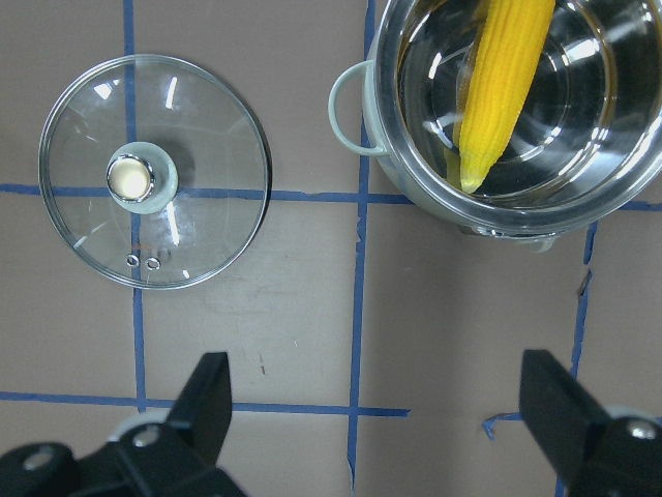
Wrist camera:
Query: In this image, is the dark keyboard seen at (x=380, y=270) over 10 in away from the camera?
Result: I don't see the dark keyboard anywhere in the frame.
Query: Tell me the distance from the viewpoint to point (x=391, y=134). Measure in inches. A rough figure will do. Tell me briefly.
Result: I'd say 14 in.
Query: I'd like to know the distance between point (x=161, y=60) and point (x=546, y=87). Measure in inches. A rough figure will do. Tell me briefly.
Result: About 15 in apart.
